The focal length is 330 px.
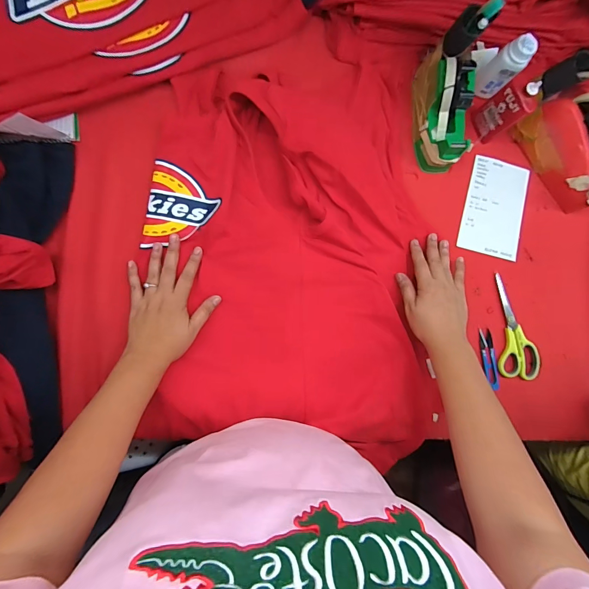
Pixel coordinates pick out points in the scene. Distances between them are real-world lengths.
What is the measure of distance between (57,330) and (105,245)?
14.3 cm

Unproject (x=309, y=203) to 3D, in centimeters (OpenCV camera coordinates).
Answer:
(2.3, -13.7, 49.5)

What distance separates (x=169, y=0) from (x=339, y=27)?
26.3 centimetres

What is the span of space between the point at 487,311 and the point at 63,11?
0.796 meters

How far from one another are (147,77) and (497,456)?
690 millimetres

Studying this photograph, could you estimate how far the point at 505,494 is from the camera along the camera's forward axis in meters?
0.341

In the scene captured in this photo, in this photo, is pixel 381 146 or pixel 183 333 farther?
pixel 381 146

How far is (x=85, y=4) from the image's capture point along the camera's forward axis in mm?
467

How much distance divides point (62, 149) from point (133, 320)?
0.913 feet

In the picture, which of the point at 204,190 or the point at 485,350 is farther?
the point at 485,350

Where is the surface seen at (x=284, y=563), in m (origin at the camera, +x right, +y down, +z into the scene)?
(-0.007, 0.174, 0.212)

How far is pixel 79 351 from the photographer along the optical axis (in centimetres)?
48.9

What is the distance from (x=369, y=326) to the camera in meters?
0.532

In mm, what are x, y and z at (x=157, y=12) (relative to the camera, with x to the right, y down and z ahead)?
(-205, -423, 489)

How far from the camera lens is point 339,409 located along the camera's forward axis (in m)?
0.518

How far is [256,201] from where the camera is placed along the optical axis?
512 millimetres

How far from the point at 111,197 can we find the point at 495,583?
1.988ft

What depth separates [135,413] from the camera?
407 millimetres

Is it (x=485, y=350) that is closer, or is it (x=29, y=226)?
(x=29, y=226)

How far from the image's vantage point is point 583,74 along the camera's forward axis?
1.572 ft

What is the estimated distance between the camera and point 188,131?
0.502 m
